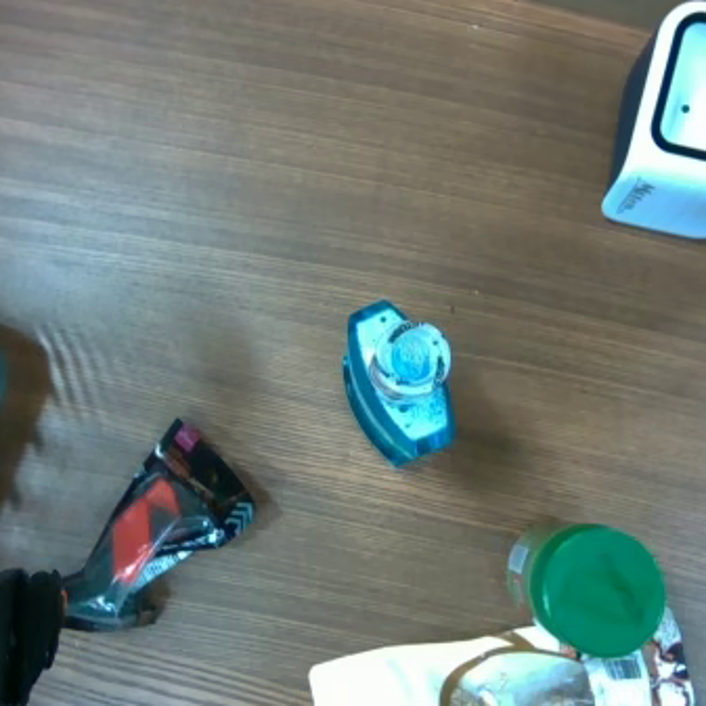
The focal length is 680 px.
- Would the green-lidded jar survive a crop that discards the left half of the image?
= yes
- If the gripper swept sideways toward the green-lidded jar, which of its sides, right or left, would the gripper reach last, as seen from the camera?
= right
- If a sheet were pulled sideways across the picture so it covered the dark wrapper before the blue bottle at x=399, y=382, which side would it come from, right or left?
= left
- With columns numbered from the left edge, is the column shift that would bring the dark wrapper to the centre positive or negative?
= positive
